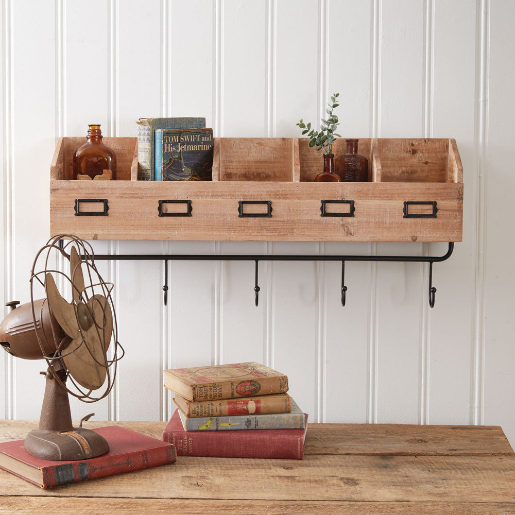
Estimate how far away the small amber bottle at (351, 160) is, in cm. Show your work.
Edge pixels: (351, 138), (351, 182)
Physical size ≈ 8.8 cm
Size in the image = 182 - 138 = 44 px
Focal length ≈ 1480 px
Depth = focal length · physical size / size in the image = 1480 · 8.8 / 44 = 296.0 cm
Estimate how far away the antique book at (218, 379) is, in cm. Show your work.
Edge pixels: (165, 387), (286, 376)
Physical size ≈ 23.6 cm
Size in the image = √((286 - 165)² + (387 - 376)²) = 121 px
Depth = focal length · physical size / size in the image = 1480 · 23.6 / 121 = 288.7 cm
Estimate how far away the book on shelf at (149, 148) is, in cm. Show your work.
Edge pixels: (136, 123), (205, 123)
Physical size ≈ 13.9 cm
Size in the image = 205 - 136 = 69 px
Depth = focal length · physical size / size in the image = 1480 · 13.9 / 69 = 298.1 cm
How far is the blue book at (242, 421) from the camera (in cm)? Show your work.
Edge pixels: (179, 417), (303, 413)
Physical size ≈ 23.9 cm
Size in the image = √((303 - 179)² + (417 - 413)²) = 124 px
Depth = focal length · physical size / size in the image = 1480 · 23.9 / 124 = 285.3 cm
